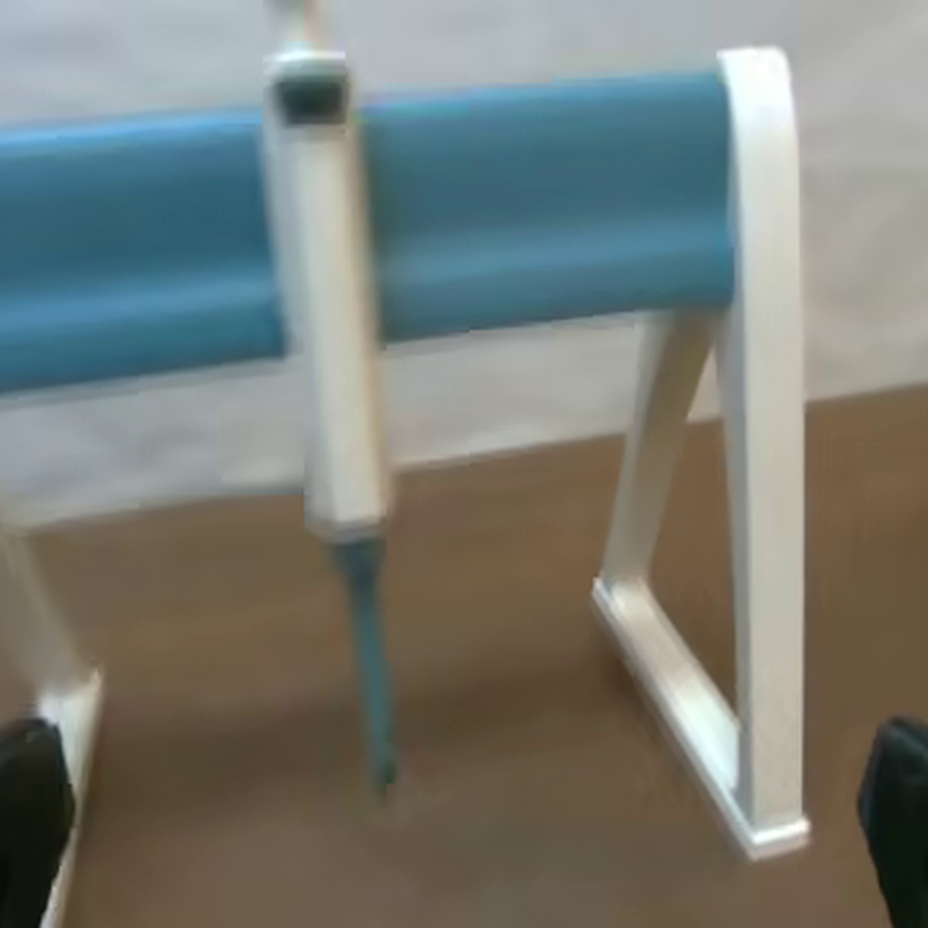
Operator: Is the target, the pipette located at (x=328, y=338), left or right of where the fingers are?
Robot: Left, as far as I can tell.
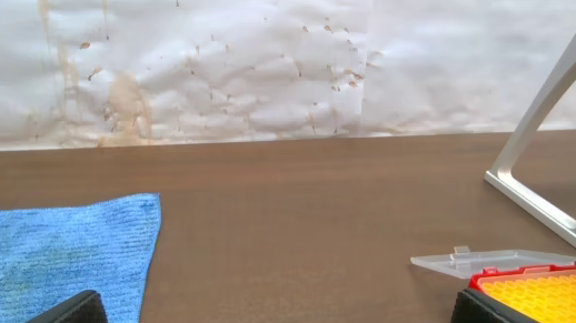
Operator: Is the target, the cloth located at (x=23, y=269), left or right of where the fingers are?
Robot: Left, as far as I can tell.
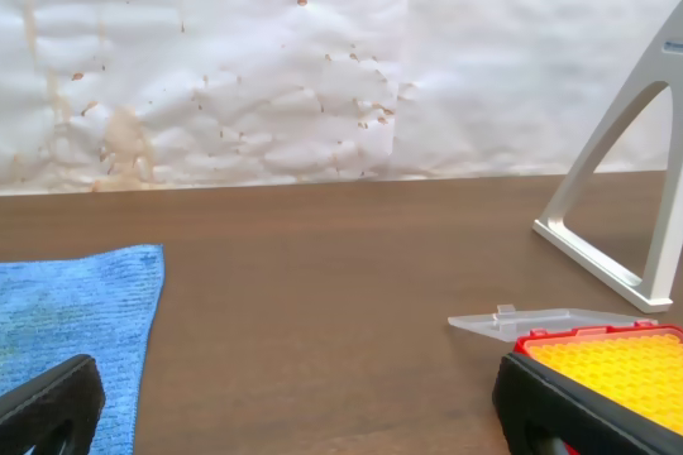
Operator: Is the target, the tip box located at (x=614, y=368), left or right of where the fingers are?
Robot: Right, as far as I can tell.
